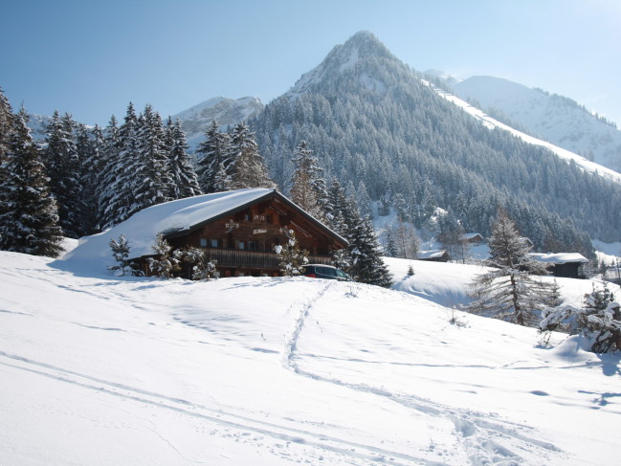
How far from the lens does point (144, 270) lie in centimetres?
2323

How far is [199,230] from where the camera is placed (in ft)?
78.8

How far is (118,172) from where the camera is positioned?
41.3m

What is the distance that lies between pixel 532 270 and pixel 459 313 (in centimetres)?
1783

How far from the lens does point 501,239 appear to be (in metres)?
29.1

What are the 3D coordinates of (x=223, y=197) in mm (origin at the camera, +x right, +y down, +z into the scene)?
(-5770, -2349, 27249)

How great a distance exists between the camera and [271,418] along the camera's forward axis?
4450 millimetres

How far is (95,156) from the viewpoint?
49251 millimetres

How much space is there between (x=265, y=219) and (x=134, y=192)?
15721 mm

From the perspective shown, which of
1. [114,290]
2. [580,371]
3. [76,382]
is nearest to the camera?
[76,382]

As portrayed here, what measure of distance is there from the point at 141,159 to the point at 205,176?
10.6 meters

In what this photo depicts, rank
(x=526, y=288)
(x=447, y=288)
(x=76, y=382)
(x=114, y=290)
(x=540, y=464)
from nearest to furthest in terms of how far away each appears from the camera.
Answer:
(x=540, y=464)
(x=76, y=382)
(x=114, y=290)
(x=526, y=288)
(x=447, y=288)

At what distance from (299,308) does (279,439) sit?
8.70 metres

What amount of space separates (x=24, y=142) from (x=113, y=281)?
17.0 meters

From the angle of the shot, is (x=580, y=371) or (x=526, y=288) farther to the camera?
(x=526, y=288)

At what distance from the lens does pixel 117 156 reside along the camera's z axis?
46.1 metres

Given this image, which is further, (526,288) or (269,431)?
(526,288)

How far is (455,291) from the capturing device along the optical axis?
44067mm

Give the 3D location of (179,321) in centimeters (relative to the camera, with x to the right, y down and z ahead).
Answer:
(-351, 236, 1103)

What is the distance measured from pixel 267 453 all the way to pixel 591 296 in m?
12.1

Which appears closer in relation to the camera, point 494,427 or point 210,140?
point 494,427

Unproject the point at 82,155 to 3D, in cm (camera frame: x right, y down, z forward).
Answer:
(-2799, -953, 5079)

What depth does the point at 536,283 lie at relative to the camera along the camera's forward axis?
2836 centimetres
